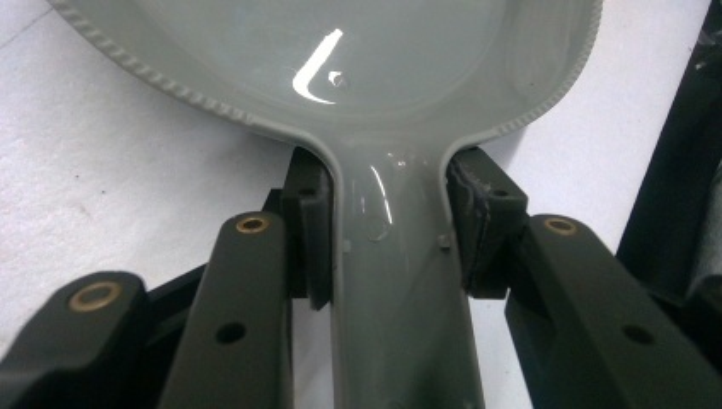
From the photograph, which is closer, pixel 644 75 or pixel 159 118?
pixel 159 118

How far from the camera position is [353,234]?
3.58 inches

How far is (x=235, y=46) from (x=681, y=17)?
0.710 ft

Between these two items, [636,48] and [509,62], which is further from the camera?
[636,48]

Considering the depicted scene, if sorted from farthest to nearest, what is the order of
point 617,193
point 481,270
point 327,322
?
point 617,193, point 327,322, point 481,270

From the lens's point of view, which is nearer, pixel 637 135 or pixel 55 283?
pixel 55 283

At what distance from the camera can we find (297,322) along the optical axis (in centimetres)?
10.5

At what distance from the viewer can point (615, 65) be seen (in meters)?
0.164

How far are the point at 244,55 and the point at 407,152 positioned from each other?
0.187 feet

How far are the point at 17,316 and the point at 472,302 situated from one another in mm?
124

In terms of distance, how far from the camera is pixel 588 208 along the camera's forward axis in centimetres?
14.5

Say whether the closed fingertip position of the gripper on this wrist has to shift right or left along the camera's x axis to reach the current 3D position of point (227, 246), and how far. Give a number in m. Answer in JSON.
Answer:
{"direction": "left", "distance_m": 0.031}

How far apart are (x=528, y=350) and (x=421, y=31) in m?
0.106

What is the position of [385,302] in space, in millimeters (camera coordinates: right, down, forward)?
(6, 22, 85)

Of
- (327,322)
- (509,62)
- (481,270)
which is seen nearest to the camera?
(481,270)

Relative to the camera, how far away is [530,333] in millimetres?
75

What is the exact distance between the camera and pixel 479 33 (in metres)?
0.134

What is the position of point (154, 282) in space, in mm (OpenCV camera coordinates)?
(-55, 20, 97)

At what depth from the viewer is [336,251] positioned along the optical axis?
0.089 m

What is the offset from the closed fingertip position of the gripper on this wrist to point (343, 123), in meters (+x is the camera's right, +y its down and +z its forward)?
(-0.010, -0.020, 0.003)

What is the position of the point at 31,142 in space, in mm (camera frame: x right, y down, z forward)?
(-86, -16, 95)

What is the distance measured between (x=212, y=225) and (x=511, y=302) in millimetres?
81

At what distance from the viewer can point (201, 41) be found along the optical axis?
0.350 ft

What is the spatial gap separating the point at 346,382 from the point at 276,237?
3.5 cm

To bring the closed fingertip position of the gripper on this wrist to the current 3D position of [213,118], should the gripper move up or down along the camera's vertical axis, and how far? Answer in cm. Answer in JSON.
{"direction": "up", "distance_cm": 2.1}

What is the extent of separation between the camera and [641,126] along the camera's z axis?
0.529 ft

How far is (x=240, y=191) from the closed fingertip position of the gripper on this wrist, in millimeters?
40
